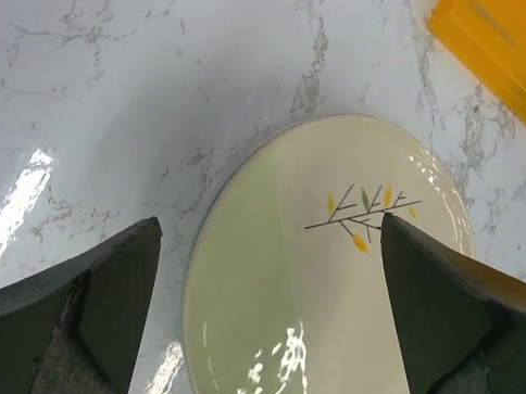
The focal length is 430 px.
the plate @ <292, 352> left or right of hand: right
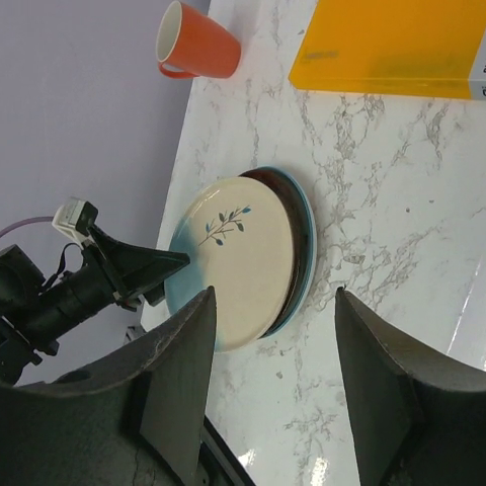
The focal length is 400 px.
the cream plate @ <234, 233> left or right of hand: left
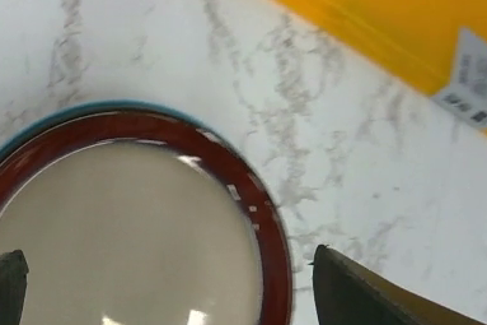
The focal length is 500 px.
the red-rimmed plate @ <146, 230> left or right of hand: left
